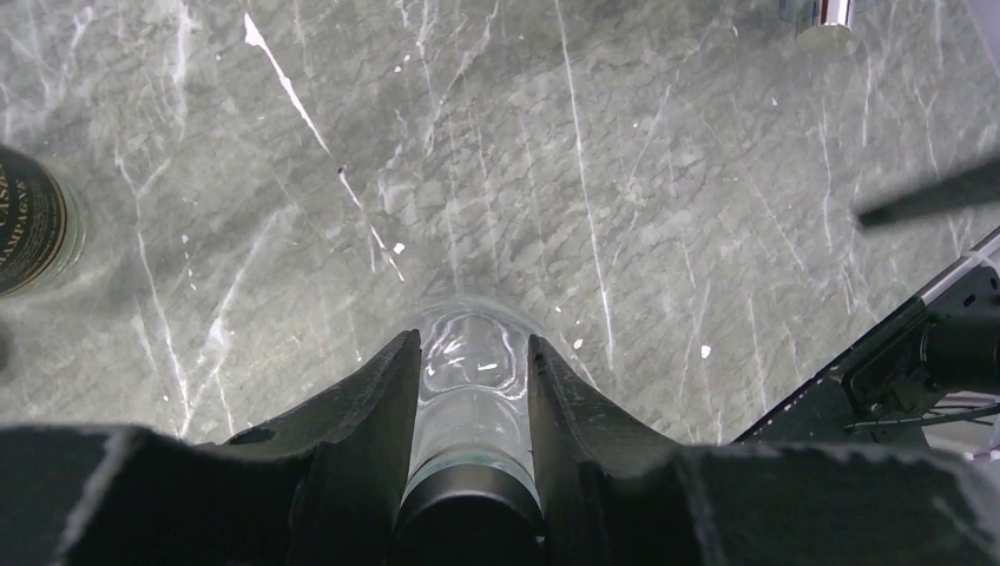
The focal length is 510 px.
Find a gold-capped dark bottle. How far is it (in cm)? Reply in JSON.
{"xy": [43, 232], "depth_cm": 24.7}
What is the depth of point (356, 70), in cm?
33.7
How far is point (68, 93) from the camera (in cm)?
29.5
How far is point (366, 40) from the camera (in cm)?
34.0
